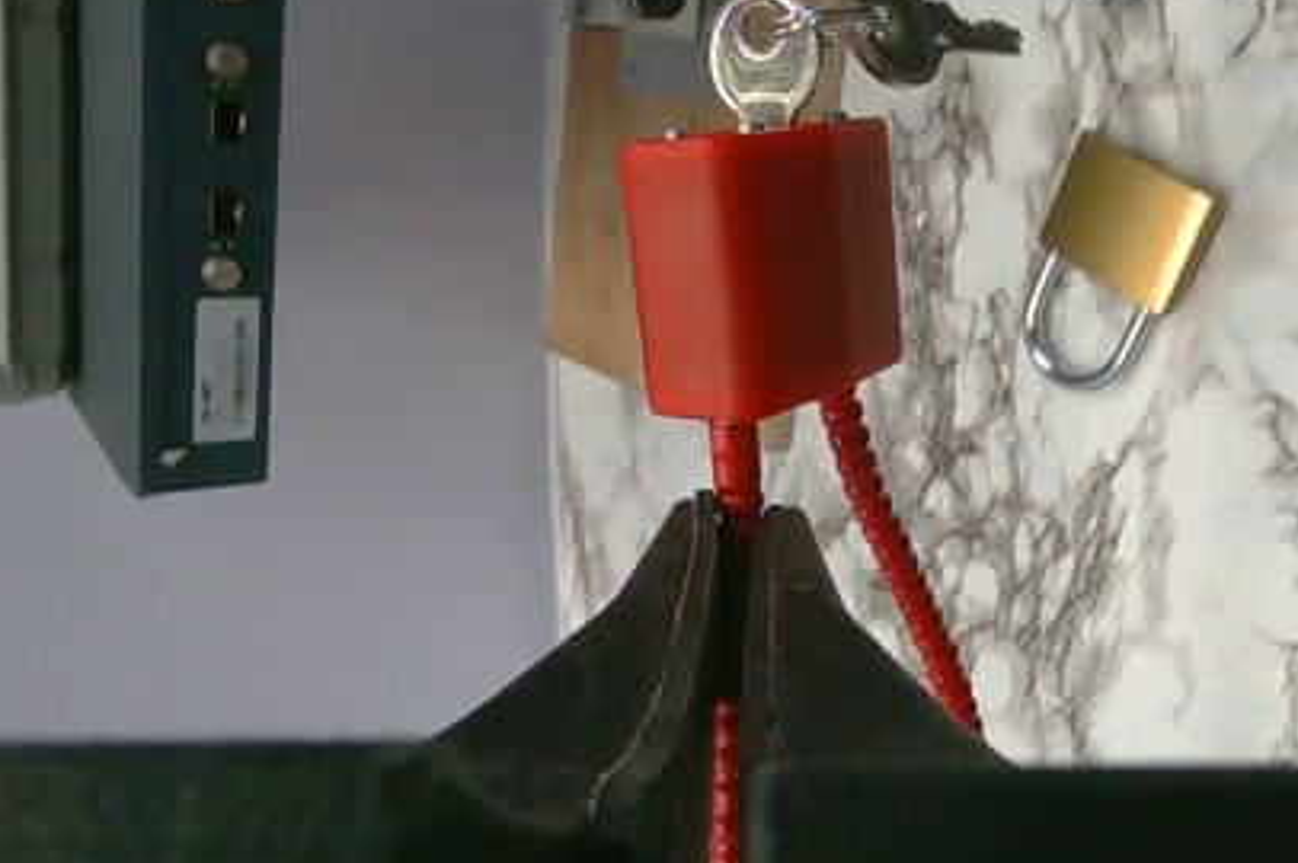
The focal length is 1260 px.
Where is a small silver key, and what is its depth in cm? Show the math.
Pixel: (765, 62)
Opposite edges: (708, 59), (823, 59)
Apparent span = 823 - 708 = 115 px
Physical span ≈ 1.3 cm
Distance from the camera = focal length · physical span / apparent span = 1260 · 1.3 / 115 = 14.2 cm
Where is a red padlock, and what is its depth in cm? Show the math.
Pixel: (759, 228)
Opposite edges: (751, 132), (779, 412)
Apparent span = √((779 - 751)² + (412 - 132)²) = 281 px
Physical span ≈ 3.0 cm
Distance from the camera = focal length · physical span / apparent span = 1260 · 3.0 / 281 = 13.5 cm
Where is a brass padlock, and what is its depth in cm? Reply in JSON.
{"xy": [1126, 222], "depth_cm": 49.2}
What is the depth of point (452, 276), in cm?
78.1
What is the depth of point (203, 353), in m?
0.42
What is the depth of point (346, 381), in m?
0.74
